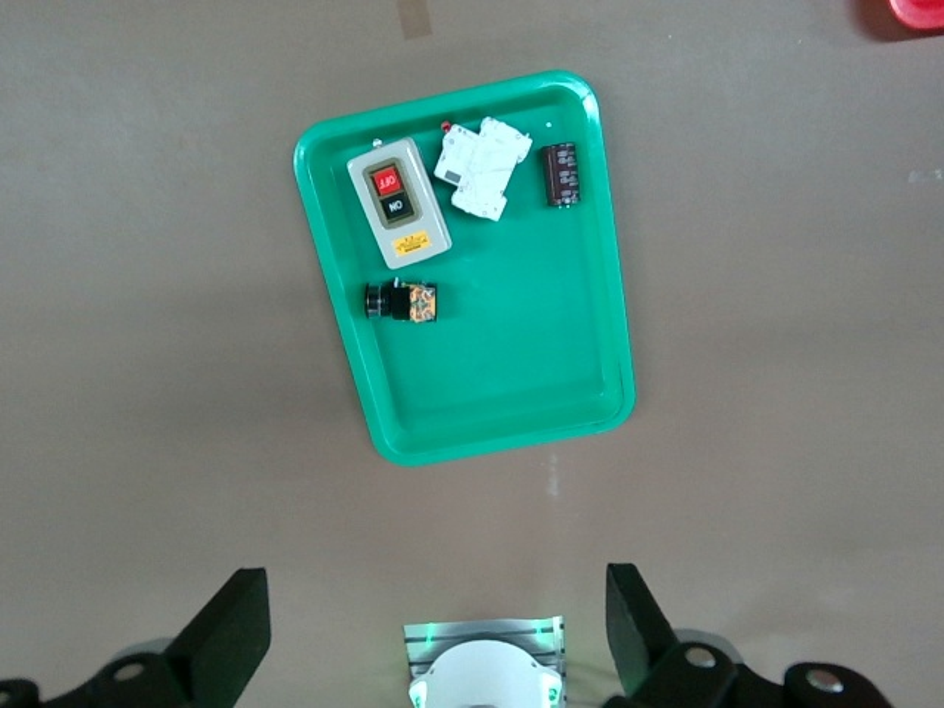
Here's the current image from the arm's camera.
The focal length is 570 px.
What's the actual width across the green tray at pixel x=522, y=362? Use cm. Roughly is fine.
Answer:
I'd say 26 cm.
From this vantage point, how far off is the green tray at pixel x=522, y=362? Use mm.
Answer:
The green tray at pixel x=522, y=362 sits about 568 mm away.
